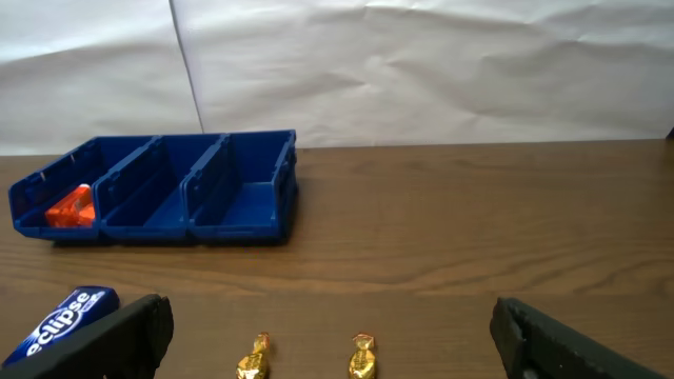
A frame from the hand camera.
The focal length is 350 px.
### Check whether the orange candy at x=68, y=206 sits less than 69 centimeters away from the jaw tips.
Yes

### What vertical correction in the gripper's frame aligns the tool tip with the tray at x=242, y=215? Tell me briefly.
The gripper should go 15.9 centimeters down.

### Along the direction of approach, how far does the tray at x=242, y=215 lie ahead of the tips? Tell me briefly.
The tray at x=242, y=215: 29.6 centimeters.

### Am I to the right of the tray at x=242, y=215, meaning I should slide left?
Yes

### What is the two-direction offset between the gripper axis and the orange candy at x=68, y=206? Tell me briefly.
Move the gripper 31.8 centimeters left and 13.1 centimeters down.

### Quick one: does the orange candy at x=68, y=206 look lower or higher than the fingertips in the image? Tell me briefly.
In the image, the orange candy at x=68, y=206 appears higher than the fingertips.

